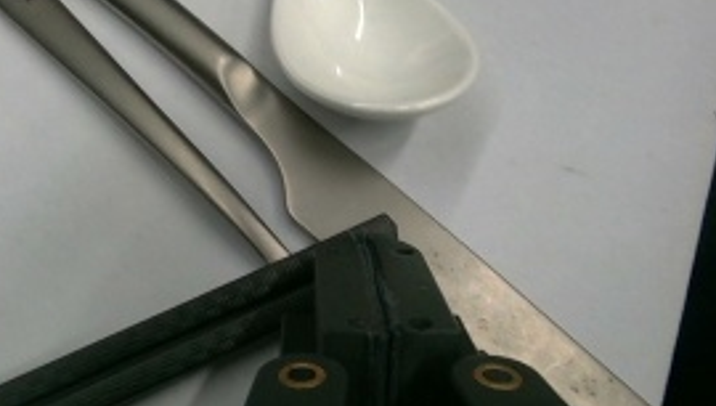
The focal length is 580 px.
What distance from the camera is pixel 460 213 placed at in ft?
0.42

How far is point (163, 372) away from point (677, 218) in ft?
0.38

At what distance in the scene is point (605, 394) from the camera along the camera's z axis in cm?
11.2

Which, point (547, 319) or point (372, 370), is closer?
point (372, 370)

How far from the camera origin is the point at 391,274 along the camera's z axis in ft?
0.29

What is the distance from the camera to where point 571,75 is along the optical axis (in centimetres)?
15.0

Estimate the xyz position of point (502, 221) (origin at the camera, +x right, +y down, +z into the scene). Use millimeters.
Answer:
(31, 4, 128)

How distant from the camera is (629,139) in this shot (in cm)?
14.4

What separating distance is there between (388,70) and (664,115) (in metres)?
0.07

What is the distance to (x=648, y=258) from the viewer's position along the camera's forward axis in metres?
0.13

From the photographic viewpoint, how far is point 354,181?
0.404 feet

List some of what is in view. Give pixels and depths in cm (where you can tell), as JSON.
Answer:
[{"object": "steel knife", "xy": [415, 240]}, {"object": "white ceramic spoon", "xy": [367, 30], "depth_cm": 13.2}, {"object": "fork handle", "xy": [83, 59], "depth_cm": 12.5}]

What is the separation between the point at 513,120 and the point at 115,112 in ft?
0.30

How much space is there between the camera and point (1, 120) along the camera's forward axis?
121 mm

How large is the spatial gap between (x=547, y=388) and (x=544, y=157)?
3.14 inches

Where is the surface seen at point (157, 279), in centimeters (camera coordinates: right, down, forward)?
(-4.0, 1.5, 11.0)

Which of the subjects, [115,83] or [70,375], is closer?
[70,375]

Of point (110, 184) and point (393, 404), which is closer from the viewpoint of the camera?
point (393, 404)
